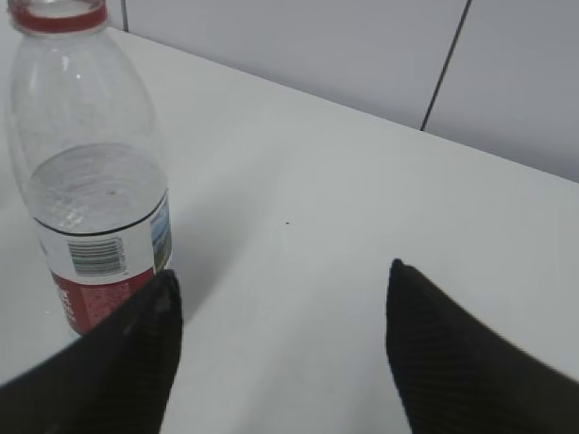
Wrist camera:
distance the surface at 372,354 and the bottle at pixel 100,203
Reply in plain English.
0.205 m
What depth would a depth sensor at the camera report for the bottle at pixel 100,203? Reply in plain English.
Maybe 0.195 m.
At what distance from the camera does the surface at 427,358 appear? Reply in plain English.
Estimated at 0.095 m.
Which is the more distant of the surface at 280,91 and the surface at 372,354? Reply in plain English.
The surface at 280,91 sits farther back.
